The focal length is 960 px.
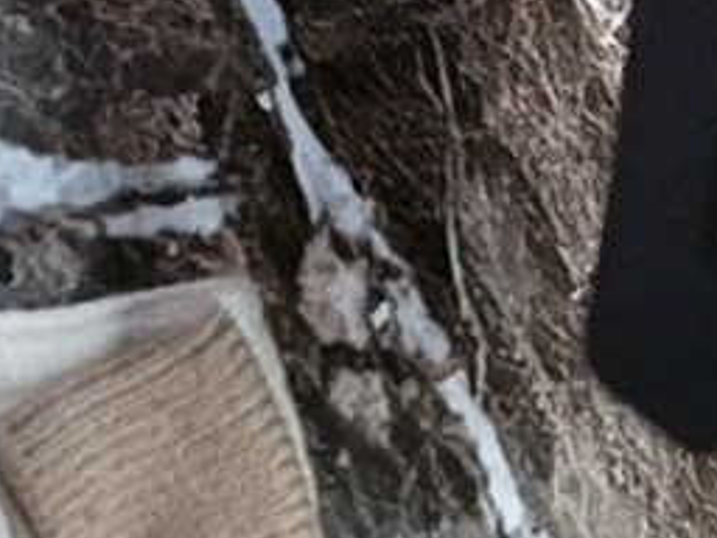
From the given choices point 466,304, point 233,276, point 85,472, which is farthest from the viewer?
point 466,304

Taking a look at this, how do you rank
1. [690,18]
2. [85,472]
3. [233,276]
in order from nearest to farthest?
[690,18] → [85,472] → [233,276]

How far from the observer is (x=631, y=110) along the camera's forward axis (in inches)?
2.89

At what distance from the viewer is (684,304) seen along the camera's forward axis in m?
0.074

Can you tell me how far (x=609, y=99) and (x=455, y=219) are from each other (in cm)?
4.7

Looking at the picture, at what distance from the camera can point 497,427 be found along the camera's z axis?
13.1cm

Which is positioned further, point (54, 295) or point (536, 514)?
point (536, 514)

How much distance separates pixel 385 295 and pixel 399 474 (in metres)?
0.023

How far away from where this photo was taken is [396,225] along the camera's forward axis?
0.420 feet

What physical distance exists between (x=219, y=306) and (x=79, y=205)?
19 millimetres

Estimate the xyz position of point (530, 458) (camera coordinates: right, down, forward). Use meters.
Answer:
(0.025, 0.027, 0.134)

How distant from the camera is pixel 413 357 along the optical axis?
0.125 meters

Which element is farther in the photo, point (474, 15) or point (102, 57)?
point (474, 15)

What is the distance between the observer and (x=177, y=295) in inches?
4.18

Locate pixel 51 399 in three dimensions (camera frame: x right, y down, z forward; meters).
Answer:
(-0.030, 0.013, 0.091)

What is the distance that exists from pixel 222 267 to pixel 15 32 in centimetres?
3.6

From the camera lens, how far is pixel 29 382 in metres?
0.092

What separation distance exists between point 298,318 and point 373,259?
0.015m

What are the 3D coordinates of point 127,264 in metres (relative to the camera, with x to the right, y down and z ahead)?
(-0.025, -0.001, 0.104)

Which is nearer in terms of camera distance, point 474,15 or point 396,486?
point 396,486

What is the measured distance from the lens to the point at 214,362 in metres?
0.102

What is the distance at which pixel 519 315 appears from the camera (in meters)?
0.138

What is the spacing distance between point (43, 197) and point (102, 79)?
16mm
